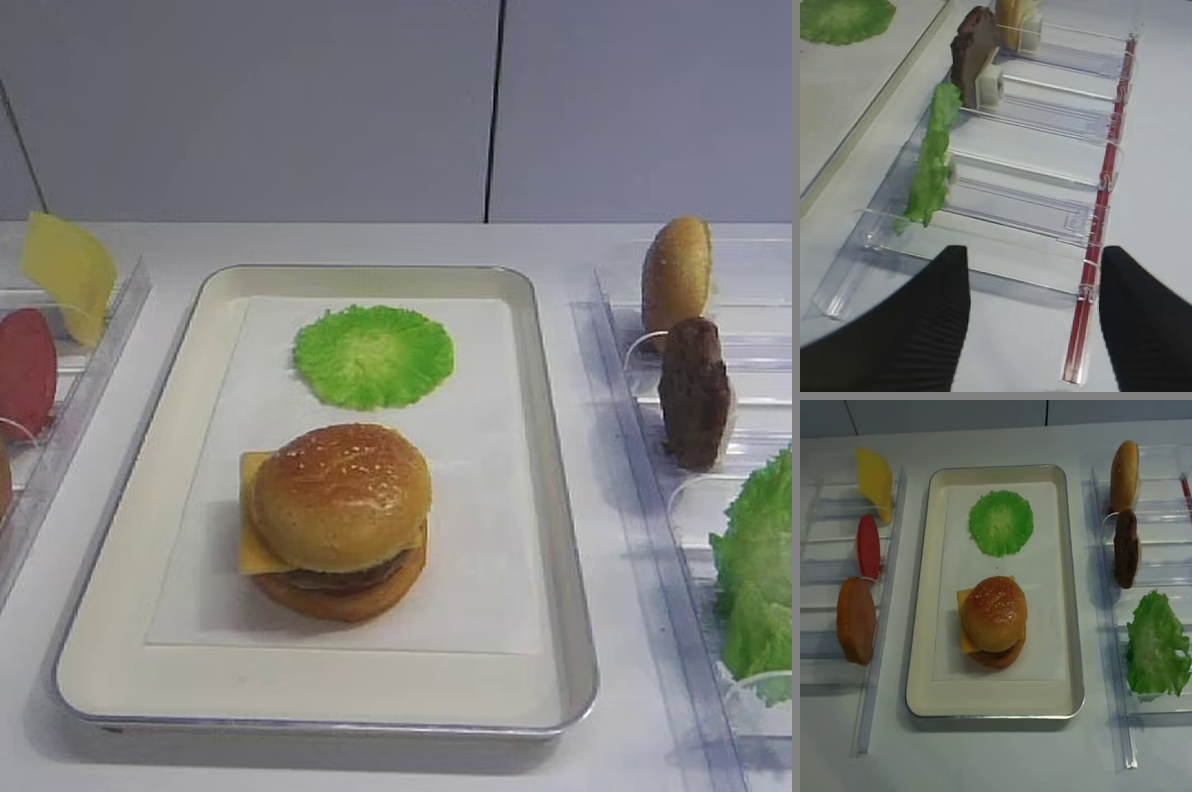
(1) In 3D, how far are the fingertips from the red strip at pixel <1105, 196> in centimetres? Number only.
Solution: 23.8
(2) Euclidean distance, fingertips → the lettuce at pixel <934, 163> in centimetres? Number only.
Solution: 14.4
